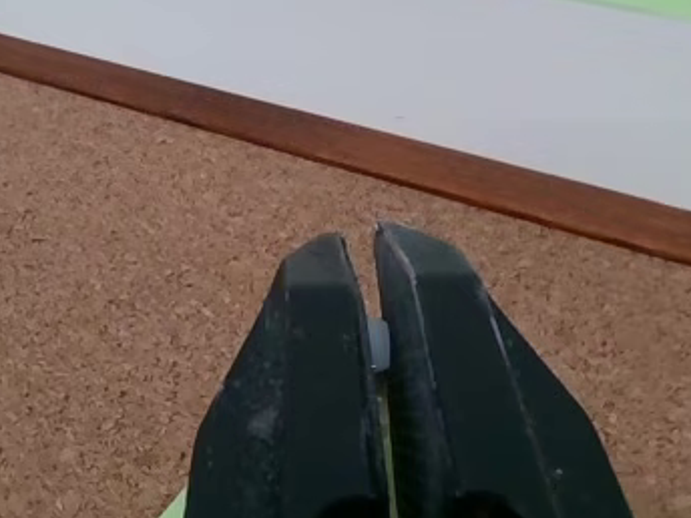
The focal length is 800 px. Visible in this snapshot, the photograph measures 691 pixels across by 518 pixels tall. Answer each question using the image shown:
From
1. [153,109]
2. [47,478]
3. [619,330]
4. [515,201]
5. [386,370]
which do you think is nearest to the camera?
[386,370]

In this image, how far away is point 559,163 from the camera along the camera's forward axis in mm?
230

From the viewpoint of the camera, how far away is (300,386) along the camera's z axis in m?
0.07

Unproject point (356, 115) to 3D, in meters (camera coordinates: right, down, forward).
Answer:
(0.003, -0.045, 0.248)

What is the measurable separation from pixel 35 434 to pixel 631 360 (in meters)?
0.12

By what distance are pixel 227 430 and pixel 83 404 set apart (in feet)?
0.32

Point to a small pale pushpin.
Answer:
(374,342)

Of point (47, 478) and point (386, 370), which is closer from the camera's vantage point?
point (386, 370)

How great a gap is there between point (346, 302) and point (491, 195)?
0.428 ft

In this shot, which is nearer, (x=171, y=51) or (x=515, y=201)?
(x=515, y=201)

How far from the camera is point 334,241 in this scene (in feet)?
0.31

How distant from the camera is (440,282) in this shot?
8.1 centimetres

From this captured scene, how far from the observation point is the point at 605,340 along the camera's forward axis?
171 mm

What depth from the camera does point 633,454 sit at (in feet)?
0.50

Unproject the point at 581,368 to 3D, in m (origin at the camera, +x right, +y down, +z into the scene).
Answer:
(0.047, 0.021, 0.165)

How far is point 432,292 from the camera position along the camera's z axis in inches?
3.15

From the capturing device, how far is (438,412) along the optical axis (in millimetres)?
67

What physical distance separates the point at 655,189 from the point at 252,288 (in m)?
0.12
